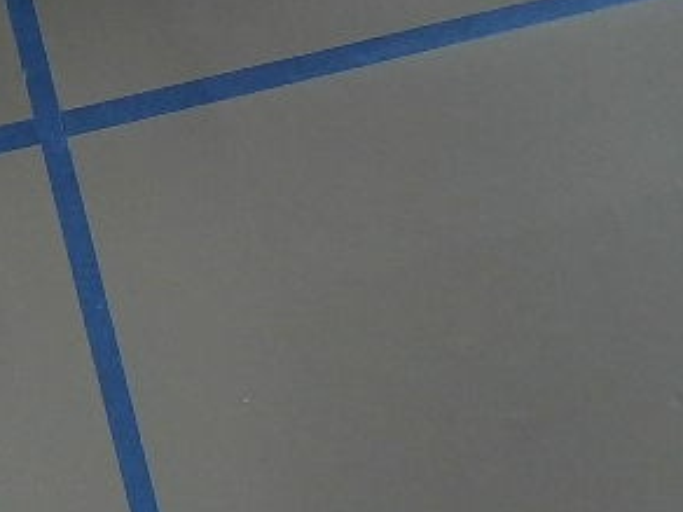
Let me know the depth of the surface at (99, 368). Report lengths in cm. 39.8 cm
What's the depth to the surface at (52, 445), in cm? 39.5 cm
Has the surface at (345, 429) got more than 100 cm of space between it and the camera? no
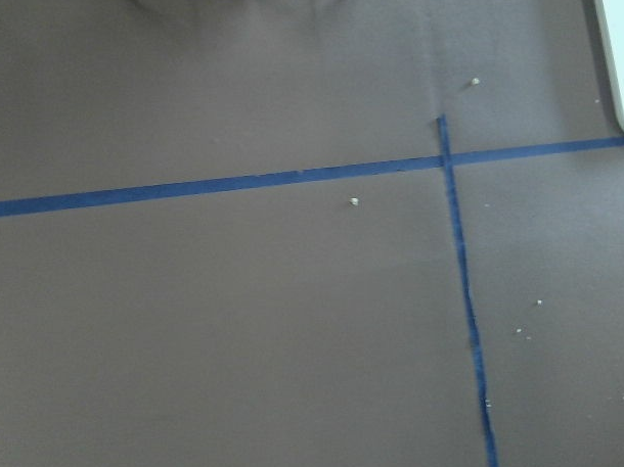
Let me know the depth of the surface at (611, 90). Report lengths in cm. 47.9 cm
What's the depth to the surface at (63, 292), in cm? 30.9 cm
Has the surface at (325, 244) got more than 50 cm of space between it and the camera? no
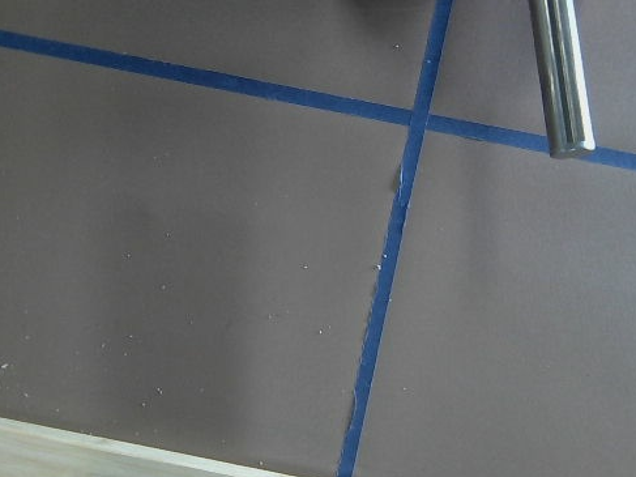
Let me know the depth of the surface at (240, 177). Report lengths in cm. 38.1 cm
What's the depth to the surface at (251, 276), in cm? 38.5 cm
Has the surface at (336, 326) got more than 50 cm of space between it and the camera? no
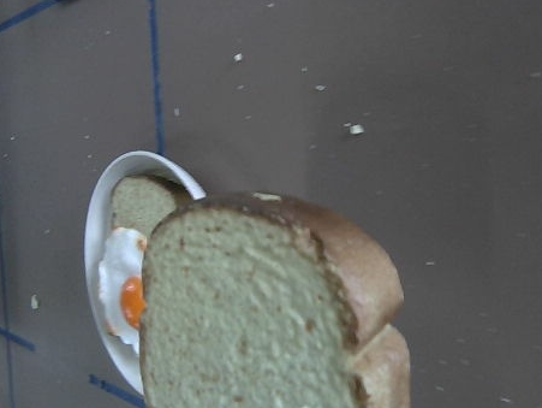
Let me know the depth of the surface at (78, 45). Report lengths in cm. 55.8 cm
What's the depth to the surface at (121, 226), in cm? 47.4 cm
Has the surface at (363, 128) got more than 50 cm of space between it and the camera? no
